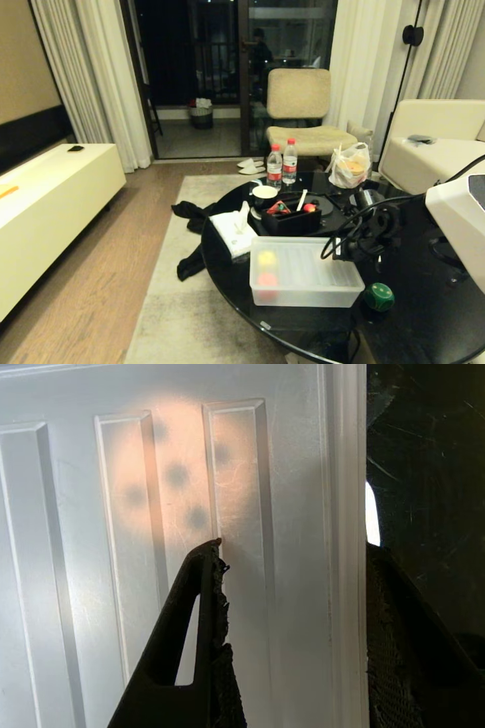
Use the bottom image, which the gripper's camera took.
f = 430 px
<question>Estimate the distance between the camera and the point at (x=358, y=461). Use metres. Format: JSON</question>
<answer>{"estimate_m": 0.146}</answer>
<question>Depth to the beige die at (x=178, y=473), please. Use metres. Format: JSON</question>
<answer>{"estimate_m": 0.156}</answer>
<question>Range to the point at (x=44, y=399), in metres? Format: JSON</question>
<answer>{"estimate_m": 0.155}</answer>
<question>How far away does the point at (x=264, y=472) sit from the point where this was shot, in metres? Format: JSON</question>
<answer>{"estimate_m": 0.153}</answer>
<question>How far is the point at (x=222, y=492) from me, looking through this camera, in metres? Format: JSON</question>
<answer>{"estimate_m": 0.156}</answer>
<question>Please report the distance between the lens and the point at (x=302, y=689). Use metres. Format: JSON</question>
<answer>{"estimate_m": 0.154}</answer>
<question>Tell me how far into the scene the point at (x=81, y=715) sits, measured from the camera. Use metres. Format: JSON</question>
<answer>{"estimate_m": 0.171}</answer>
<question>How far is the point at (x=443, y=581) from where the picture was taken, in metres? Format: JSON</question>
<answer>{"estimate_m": 0.175}</answer>
